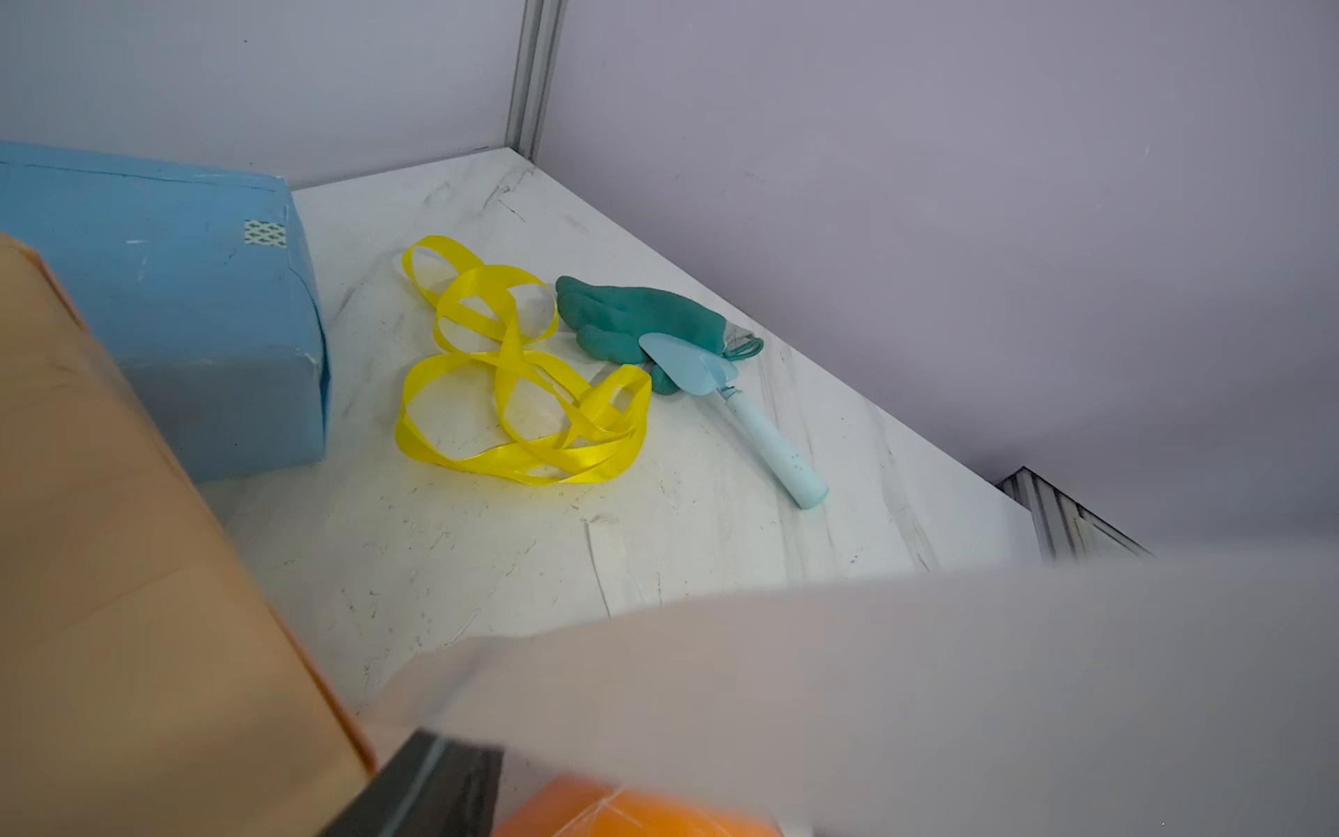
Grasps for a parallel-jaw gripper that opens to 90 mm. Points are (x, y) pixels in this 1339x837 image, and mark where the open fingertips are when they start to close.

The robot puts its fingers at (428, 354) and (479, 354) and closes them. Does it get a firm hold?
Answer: Yes

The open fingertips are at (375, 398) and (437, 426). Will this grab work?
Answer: No

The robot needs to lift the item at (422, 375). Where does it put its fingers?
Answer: [[406, 361], [464, 386]]

